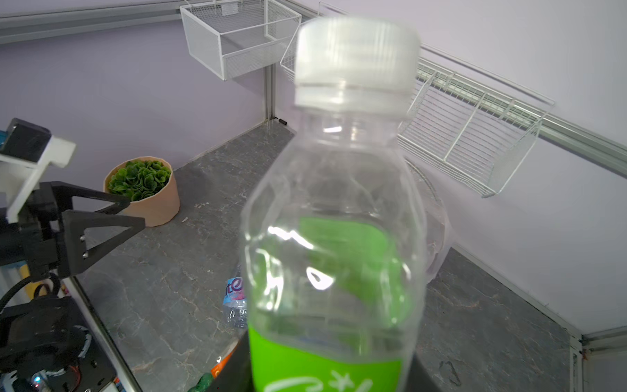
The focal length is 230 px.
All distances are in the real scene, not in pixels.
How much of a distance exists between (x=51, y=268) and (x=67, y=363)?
0.304m

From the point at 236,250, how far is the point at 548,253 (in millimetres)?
782

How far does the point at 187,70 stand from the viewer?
640 mm

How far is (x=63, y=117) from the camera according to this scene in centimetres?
50.3

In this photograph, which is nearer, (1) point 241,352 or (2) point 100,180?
(1) point 241,352

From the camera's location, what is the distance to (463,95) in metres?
0.493

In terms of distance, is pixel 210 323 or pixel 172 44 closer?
pixel 210 323

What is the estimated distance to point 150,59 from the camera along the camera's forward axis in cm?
56.2

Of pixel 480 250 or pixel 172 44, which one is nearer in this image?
pixel 172 44

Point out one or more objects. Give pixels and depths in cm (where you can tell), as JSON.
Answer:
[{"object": "clear plastic bottle", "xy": [336, 236]}, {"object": "potted green plant", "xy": [142, 189], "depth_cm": 55.6}]

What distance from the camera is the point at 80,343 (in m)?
0.452

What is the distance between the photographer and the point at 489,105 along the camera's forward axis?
1.551ft

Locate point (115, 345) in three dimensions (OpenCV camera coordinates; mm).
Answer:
(-388, 273, 484)

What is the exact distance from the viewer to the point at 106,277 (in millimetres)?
544

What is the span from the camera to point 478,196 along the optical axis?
2.001 ft

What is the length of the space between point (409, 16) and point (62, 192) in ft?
2.200

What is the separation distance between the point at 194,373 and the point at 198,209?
1.183 feet

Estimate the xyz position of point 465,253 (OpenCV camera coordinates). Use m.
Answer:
(0.462, 0.162, 0.704)
